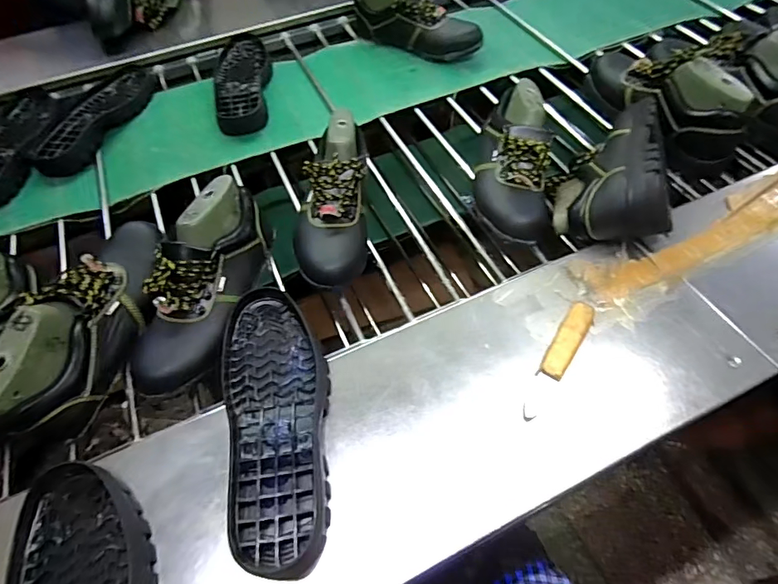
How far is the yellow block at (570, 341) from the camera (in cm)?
53.7
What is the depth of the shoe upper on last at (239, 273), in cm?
57.8
